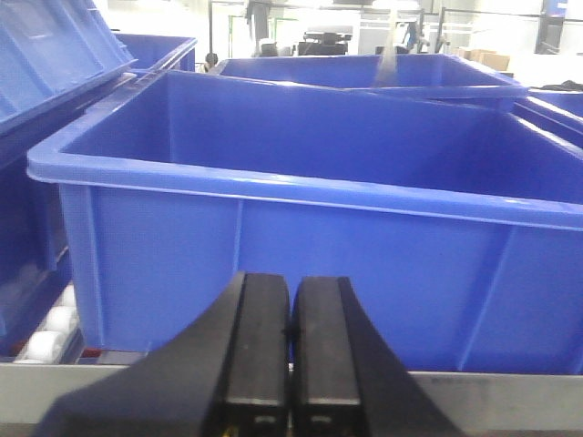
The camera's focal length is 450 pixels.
> Of the two, point x=340, y=360 and the metal shelf rail seen at x=510, y=401, which is closest to the camera?
[1] point x=340, y=360
[2] the metal shelf rail seen at x=510, y=401
1
> Depth reading at point x=398, y=378?
[1] 3.5 cm
[2] 7.8 cm
2
> What's the distance from my viewpoint to point x=311, y=367?
[1] 8.1 cm
[2] 13.6 cm
[3] 4.8 cm
[4] 22.9 cm
1
> What's the depth of point x=345, y=375 in this frame?
[1] 24.9 cm
[2] 17.0 cm
[3] 11.6 cm
[4] 7.9 cm
4
> Report the depth value at point x=462, y=216.
[1] 19.6 cm
[2] 31.2 cm
2
> distance camera point x=480, y=292
[1] 35.2 cm
[2] 16.4 cm
1
> What is the true 3D distance from point x=340, y=360 to the metal shelf rail seen at x=510, y=401?
[1] 37.7 cm
[2] 78.5 cm
[3] 18.1 cm
1
> Find the depth of point x=466, y=225.
[1] 32.4 cm
[2] 48.0 cm
1
